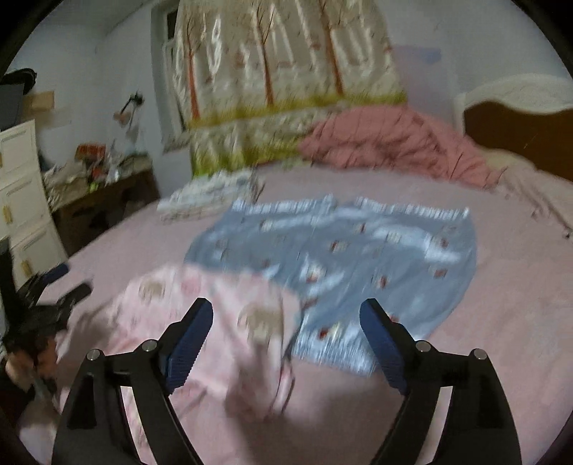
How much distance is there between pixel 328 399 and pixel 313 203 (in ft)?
1.58

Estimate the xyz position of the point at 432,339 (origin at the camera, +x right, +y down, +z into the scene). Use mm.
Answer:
(133, 89, 154)

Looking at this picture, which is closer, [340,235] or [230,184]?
[340,235]

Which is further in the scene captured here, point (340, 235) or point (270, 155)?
point (270, 155)

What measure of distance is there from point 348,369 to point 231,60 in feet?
5.18

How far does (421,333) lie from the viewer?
6.34 inches

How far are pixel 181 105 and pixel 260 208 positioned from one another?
1.26m

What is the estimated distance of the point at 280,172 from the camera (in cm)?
105.9

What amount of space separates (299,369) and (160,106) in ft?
6.39

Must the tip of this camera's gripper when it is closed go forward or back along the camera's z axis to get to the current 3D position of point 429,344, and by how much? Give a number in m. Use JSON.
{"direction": "back", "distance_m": 0.065}

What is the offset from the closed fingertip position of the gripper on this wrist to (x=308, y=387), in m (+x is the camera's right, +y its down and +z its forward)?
(0.017, 0.085, 0.024)

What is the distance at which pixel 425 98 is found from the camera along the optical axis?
100.4cm

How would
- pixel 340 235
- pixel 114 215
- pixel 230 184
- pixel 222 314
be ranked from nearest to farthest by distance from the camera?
pixel 222 314 → pixel 340 235 → pixel 230 184 → pixel 114 215

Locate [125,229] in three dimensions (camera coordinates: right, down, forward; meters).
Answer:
(-0.636, -0.048, 0.705)

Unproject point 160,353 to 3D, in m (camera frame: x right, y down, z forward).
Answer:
(-0.046, 0.041, 0.064)

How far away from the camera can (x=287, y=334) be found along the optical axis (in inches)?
7.63

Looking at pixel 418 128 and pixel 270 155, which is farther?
pixel 270 155

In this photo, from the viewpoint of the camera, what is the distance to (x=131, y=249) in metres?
0.51

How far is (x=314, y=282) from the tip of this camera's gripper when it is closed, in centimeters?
15.1

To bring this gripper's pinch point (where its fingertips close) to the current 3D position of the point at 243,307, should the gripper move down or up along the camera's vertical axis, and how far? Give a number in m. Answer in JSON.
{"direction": "down", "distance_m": 0.028}

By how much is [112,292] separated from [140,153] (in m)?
1.59

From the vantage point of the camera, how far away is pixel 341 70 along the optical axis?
102.5 cm

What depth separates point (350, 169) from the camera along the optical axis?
0.93 m

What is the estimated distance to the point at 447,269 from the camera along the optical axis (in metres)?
0.23

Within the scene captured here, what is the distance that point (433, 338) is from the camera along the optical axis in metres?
0.15

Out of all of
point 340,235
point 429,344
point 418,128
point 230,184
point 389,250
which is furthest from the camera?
point 418,128

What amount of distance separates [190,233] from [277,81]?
1131 millimetres
